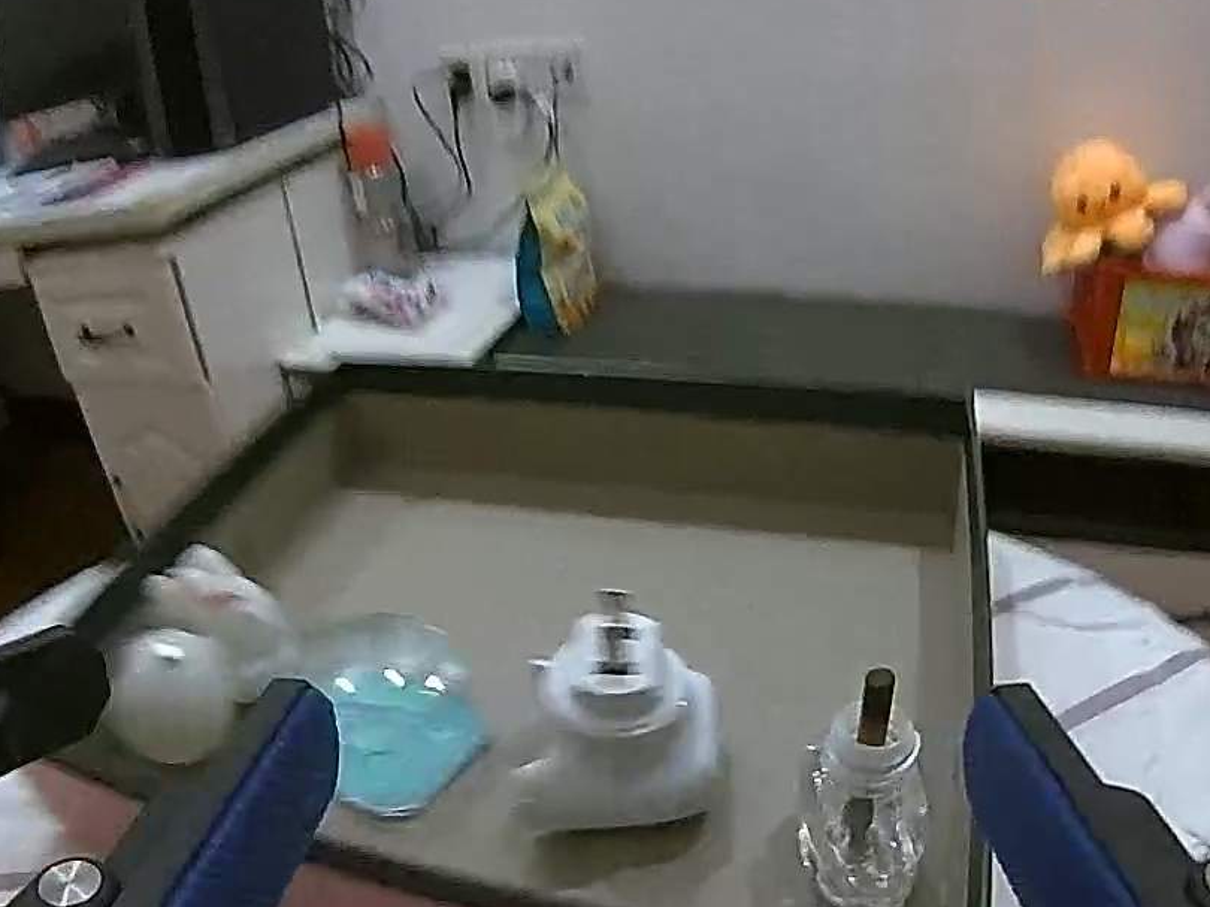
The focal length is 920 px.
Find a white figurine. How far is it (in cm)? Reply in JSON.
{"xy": [626, 713], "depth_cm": 21.7}
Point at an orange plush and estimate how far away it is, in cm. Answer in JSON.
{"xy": [1107, 200], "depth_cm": 99.8}
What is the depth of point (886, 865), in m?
0.202
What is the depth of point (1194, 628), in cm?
101.5
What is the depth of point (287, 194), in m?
1.184
